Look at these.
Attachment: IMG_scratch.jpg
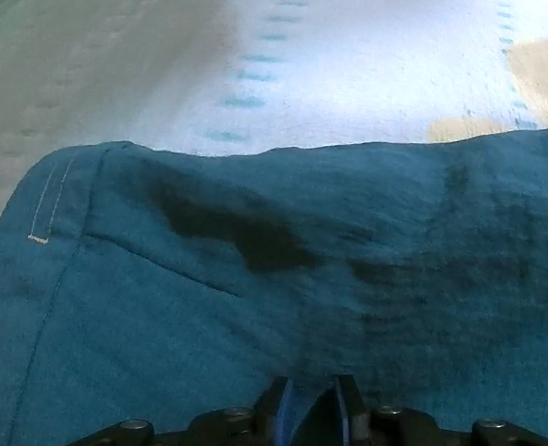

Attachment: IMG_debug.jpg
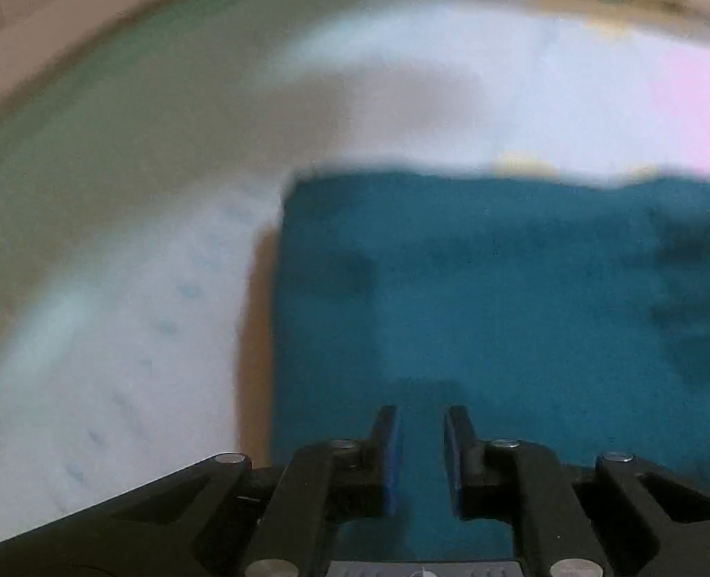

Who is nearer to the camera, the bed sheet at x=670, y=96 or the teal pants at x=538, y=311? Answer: The teal pants.
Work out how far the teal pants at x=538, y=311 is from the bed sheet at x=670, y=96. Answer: 32.2 centimetres.
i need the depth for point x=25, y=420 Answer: 25.9 centimetres.
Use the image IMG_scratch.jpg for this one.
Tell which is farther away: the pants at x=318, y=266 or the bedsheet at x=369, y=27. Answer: The bedsheet.
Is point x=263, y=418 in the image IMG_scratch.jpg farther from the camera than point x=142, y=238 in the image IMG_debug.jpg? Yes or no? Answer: No.
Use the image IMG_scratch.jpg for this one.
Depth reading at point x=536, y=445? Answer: 7.3 centimetres.
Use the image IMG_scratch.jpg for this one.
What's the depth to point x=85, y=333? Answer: 14.2 centimetres.
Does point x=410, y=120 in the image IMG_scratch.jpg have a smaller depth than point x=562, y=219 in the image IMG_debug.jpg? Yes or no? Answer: Yes.
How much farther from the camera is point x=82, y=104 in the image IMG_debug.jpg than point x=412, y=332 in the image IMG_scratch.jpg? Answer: 39.5 centimetres.
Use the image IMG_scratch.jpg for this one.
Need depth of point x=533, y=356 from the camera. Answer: 12.9 centimetres.
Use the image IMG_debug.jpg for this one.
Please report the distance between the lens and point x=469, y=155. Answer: 35.4 centimetres.
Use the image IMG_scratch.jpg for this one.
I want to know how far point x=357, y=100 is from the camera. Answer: 21.5 centimetres.
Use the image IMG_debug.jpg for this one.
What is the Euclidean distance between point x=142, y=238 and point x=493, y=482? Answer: 31.9 centimetres.
